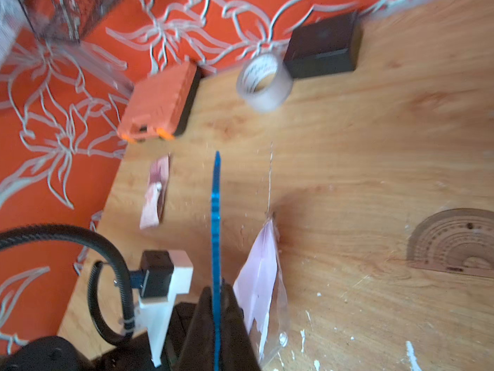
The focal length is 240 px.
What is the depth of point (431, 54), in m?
0.304
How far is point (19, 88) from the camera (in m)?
0.615
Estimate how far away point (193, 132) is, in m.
0.569
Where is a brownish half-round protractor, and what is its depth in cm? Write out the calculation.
Location: (469, 241)
Edge pixels: (483, 276), (491, 212)
Size in the image = sqrt((491 - 483)^2 + (276 - 212)^2) = 64 px
Actual size: about 5.6 cm
Distance = focal length * actual size / size in the image = 240 * 5.6 / 64 = 21.0 cm
